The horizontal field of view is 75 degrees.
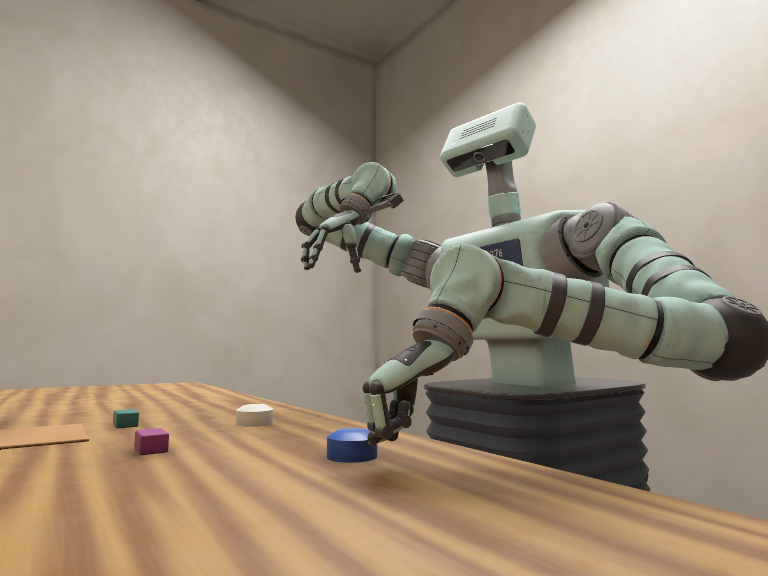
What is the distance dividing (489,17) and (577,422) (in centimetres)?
282.6

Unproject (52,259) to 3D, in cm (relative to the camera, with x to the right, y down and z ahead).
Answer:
(-178.0, -15.3, 270.8)

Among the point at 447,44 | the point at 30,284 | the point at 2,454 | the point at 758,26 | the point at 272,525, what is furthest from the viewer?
the point at 447,44

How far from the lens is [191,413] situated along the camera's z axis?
2.973 ft

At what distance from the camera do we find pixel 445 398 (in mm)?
969

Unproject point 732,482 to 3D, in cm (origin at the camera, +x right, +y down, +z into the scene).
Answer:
(124.9, 69.7, 180.7)

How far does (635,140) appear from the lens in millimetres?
2192

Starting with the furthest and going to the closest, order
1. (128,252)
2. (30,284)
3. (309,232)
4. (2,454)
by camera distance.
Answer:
1. (128,252)
2. (30,284)
3. (309,232)
4. (2,454)

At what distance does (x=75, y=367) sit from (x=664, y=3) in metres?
3.332

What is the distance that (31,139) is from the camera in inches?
106.52

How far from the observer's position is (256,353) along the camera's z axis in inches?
129.33

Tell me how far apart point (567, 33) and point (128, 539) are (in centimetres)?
284.3

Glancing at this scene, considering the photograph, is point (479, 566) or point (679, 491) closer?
point (479, 566)

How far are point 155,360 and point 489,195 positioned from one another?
252.9 centimetres

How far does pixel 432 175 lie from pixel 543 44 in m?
1.024

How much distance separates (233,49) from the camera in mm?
3392

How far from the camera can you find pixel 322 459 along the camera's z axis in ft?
1.778

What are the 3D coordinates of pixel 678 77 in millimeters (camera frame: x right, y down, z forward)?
(1200, -858, 2055)

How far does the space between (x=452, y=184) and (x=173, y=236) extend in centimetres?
174.9

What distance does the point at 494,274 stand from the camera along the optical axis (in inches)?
20.66

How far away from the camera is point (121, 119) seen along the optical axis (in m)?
2.963

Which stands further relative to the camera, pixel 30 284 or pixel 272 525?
pixel 30 284
